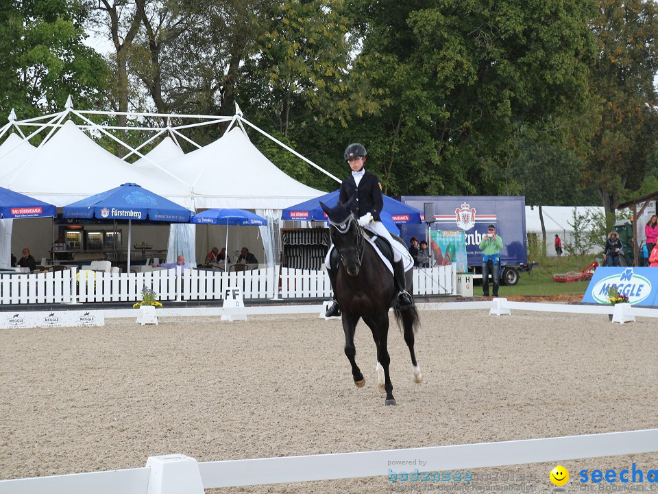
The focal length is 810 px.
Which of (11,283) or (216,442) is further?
(11,283)

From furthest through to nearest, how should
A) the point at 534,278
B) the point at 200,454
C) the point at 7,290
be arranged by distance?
the point at 534,278 > the point at 7,290 > the point at 200,454

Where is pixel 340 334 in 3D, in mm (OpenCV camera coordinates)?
(234, 1707, 15897)

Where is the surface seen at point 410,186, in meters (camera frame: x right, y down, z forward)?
(3.68, -2.70, 36.55)

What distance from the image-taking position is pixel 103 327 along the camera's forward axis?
17.4 metres

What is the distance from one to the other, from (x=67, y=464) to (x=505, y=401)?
15.0ft

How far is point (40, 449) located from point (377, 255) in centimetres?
396

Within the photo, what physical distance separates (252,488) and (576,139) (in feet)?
126

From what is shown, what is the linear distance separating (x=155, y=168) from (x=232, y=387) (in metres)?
19.6

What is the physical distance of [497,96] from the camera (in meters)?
35.1

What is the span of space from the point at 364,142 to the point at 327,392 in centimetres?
2737

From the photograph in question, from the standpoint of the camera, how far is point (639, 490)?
5.43 meters

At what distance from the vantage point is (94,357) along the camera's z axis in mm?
12606

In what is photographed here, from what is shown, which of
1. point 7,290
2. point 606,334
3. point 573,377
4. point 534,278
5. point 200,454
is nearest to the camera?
point 200,454

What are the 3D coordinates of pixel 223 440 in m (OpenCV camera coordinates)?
(-0.89, 1.61, 6.82)

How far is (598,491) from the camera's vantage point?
540 cm

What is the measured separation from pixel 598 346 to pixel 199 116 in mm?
18587

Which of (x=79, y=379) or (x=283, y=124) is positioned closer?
(x=79, y=379)

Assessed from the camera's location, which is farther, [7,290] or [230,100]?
[230,100]

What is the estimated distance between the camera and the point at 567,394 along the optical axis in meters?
8.97

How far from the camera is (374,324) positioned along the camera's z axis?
901cm

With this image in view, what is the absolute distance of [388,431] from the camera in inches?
279

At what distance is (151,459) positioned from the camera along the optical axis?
160 inches
